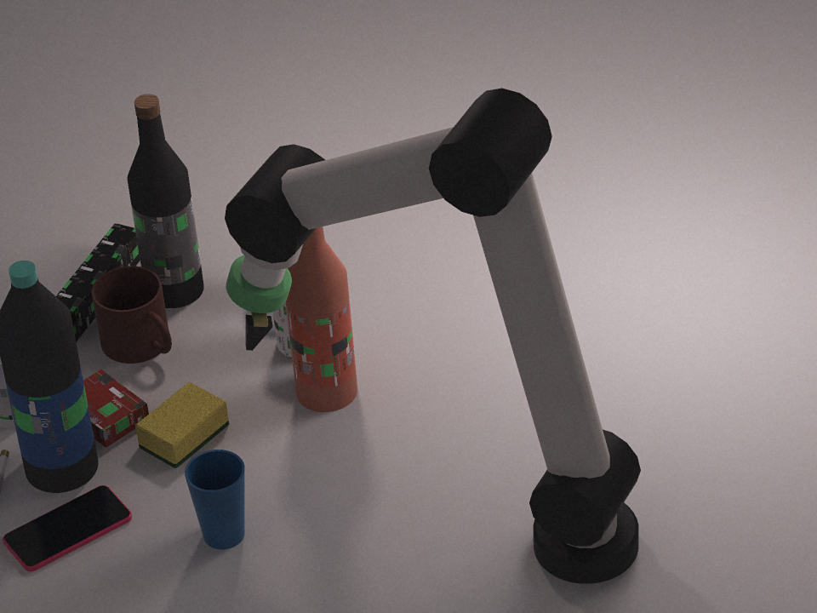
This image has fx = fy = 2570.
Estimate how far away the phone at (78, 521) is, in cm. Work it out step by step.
True size ≈ 14.2 cm
Edge pixels: (13, 555), (120, 500)
Apparent size = √((120 − 13)² + (555 − 500)²) = 120 px
Depth = focal length × true size / apparent size = 2570 × 14.2 / 120 = 304.1 cm
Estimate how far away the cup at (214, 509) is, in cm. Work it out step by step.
True size ≈ 11.5 cm
Edge pixels: (214, 449), (214, 547)
Apparent size = 547 − 449 = 98 px
Depth = focal length × true size / apparent size = 2570 × 11.5 / 98 = 301.6 cm
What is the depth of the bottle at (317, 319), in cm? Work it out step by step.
True size ≈ 7.6 cm
Edge pixels: (287, 322), (351, 316)
Apparent size = √((351 − 287)² + (322 − 316)²) = 64 px
Depth = focal length × true size / apparent size = 2570 × 7.6 / 64 = 305.2 cm
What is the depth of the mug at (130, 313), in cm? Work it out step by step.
True size ≈ 12.3 cm
Edge pixels: (122, 266), (139, 362)
Apparent size = √((139 − 122)² + (362 − 266)²) = 97 px
Depth = focal length × true size / apparent size = 2570 × 12.3 / 97 = 325.9 cm
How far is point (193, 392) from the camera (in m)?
3.11
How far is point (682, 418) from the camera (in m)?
3.09
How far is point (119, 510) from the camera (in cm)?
301.0
